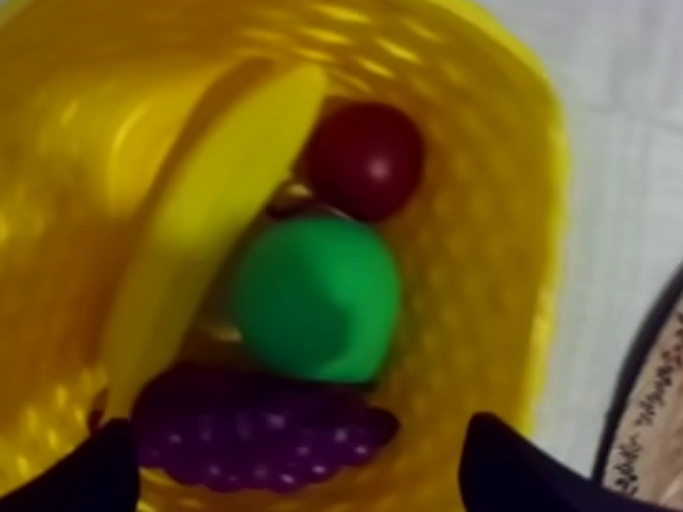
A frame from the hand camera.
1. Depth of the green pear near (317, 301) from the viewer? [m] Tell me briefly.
Its depth is about 0.209m.
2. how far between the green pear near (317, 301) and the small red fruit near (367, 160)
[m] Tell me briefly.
I'd say 0.058m.
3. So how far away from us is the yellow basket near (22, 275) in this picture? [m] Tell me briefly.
0.169m, roughly.
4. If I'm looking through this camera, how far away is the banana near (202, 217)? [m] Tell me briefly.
Estimated at 0.215m.
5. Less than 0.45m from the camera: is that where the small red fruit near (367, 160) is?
Yep.
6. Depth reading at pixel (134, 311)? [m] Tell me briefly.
Around 0.215m.
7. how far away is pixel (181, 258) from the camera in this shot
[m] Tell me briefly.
0.216m or so.
